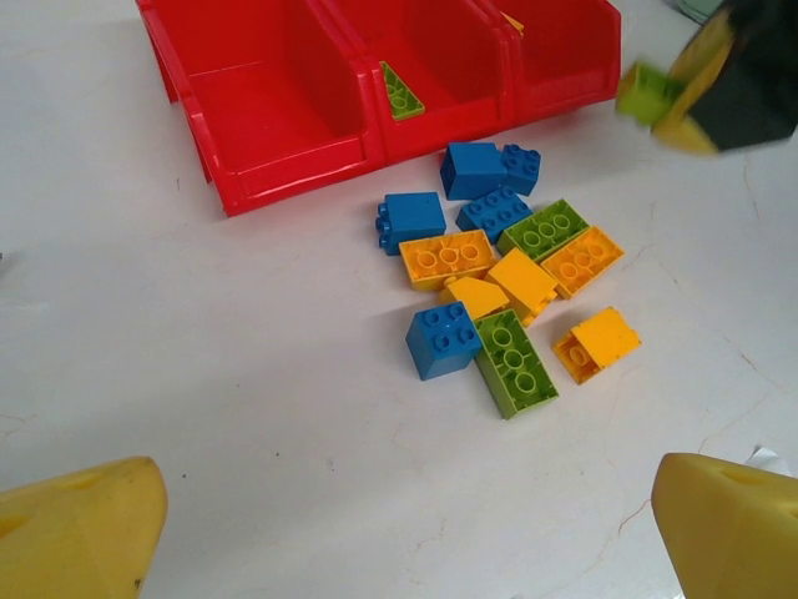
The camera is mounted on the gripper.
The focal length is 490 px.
If the photo were cut vertically halfway between the small blue plastic brick near <444, 342> and the yellow lego near <580, 261>, would the yellow lego near <580, 261> be on the right or left piece?

right

If the robot grabbed the yellow lego near <580, 261> when it meant to grab the small blue plastic brick near <444, 342>, did it err to the left or right?

right

